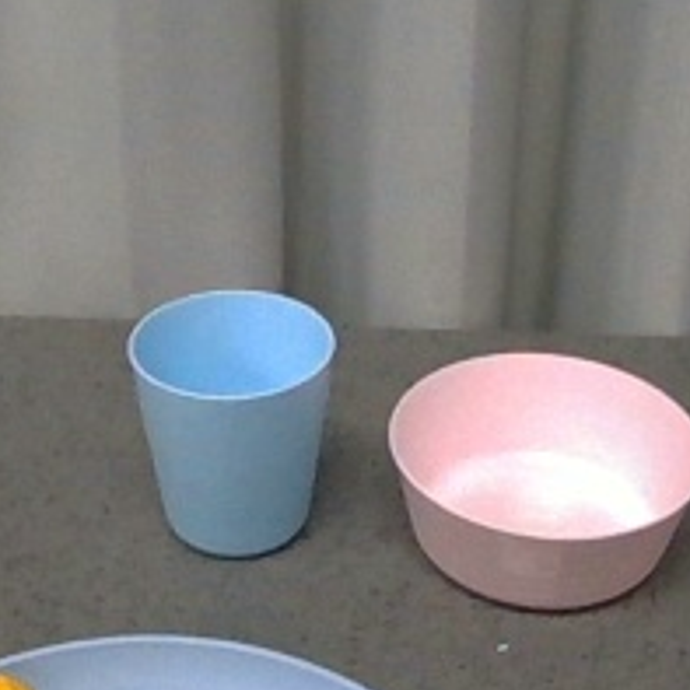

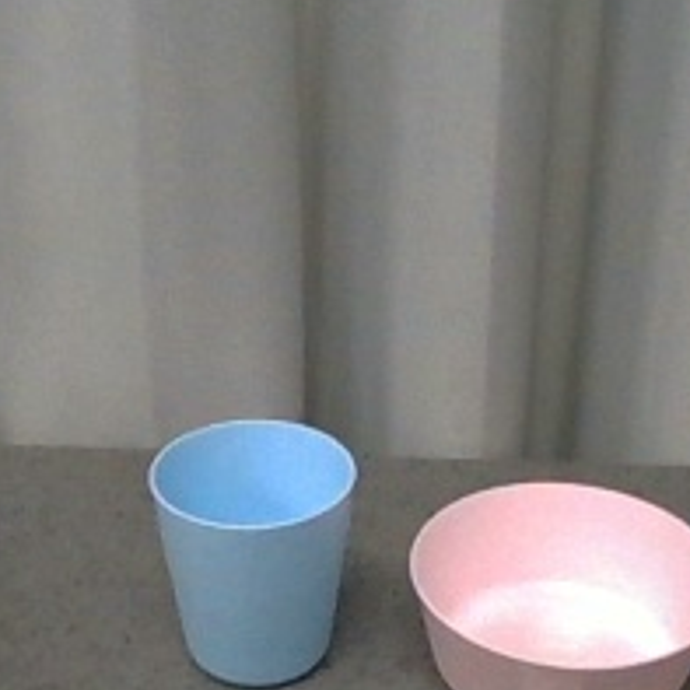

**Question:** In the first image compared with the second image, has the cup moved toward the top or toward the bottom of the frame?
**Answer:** toward the top

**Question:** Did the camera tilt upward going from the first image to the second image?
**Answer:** yes

